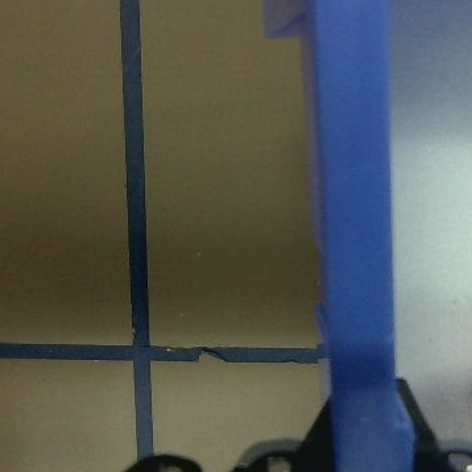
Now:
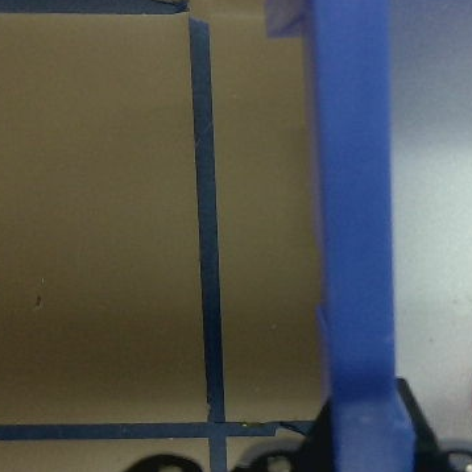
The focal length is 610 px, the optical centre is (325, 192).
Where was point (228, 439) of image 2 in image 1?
[152, 363]
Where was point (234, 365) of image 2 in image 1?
[159, 291]
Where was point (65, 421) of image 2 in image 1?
out of view
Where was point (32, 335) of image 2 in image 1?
out of view
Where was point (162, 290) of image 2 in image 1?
[89, 214]
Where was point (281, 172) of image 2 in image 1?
[208, 101]
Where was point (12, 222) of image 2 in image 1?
out of view
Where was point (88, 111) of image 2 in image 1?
[16, 31]
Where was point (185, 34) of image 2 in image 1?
out of view
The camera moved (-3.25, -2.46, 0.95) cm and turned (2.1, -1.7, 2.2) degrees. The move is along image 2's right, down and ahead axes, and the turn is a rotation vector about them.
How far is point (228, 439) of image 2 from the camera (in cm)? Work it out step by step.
In image 1: (152, 363)
Lens distortion: small
With the camera's turn undone = (152, 363) rotated by (-2.1, 1.7, -2.2) degrees = (177, 392)
Disparity in x = 177 - 228 = -51 px
Pixels from centre = 177 - 325 = -148 px
Depth = (focal length · move right - pixels from centre · move ahead) / disparity = (610 · (-3.25) - (-148) · 0.95) / (-51) = (-1982.5 - (-140.6)) / (-51) = -1841.9 / (-51) = 36.1 cm
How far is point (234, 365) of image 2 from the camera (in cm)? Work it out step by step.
In image 1: (159, 291)
Lens distortion: small
With the camera's turn undone = (159, 291) rotated by (-2.1, 1.7, -2.2) degrees = (182, 319)
Disparity in x = 182 - 234 = -52 px
Pixels from centre = 182 - 325 = -143 px
Depth = (focal length · move right - pixels from centre · move ahead) / disparity = (610 · (-3.25) - (-143) · 0.95) / (-52) = (-1982.5 - (-135.85)) / (-52) = -1846.65 / (-52) = 35.5 cm
